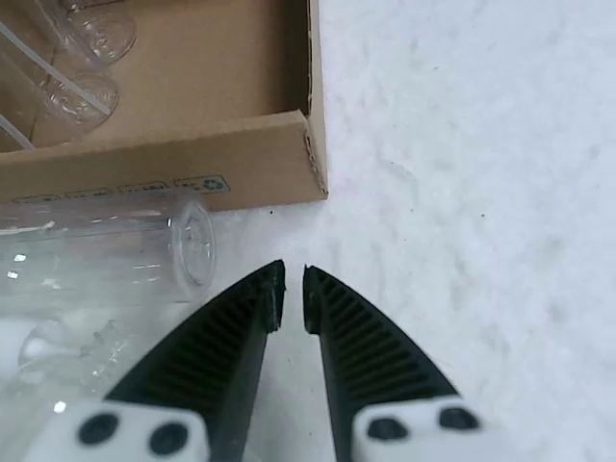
The picture puts the spot at pixel [427, 415] at a depth of 8.0cm.
The white tabletop at [480, 192] appears at a camera distance of 17.4cm.
From the look of it, the spot at pixel [443, 184] is 17.8cm from the camera.
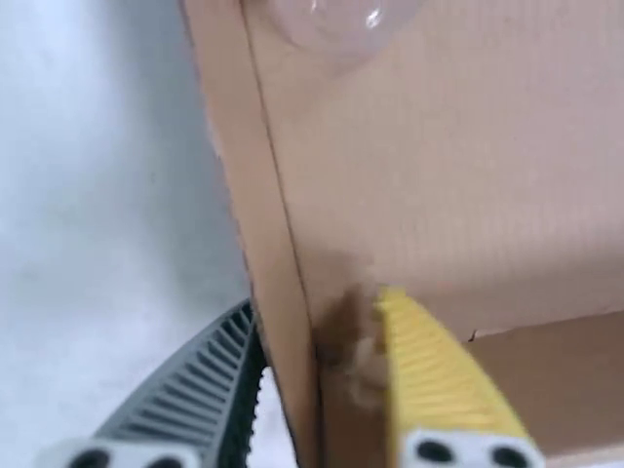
The picture puts the spot at pixel [334, 330] at a depth of 14.2cm.
The spot at pixel [161, 445] appears at a camera distance of 7.3cm.
From the look of it, the spot at pixel [448, 93] is 13.1cm from the camera.
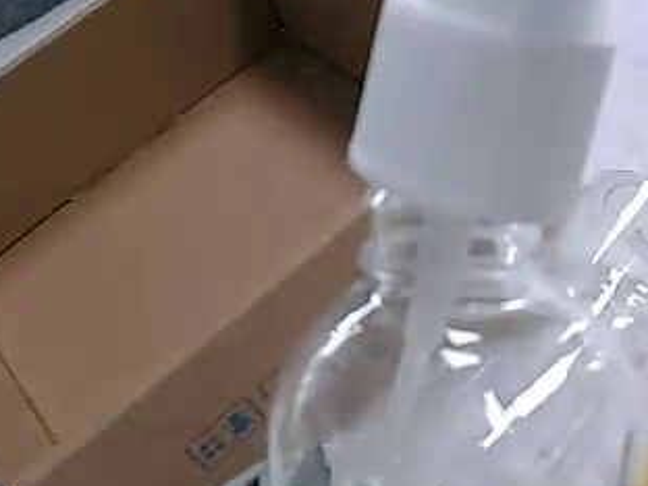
The picture puts the bottle at [501, 335] at a depth of 13.5cm.
The spot at pixel [285, 169] appears at a camera distance of 37.5cm.
From the look of it, the spot at pixel [163, 44] is 40.5cm from the camera.
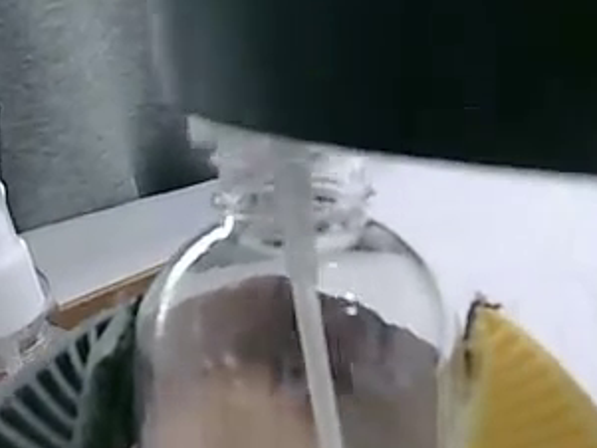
The picture puts the spot at pixel [252, 213] at a depth of 10.8cm.
The spot at pixel [94, 12] appears at a camera distance of 45.5cm.
From the look of it, the spot at pixel [116, 217] is 49.7cm from the camera.
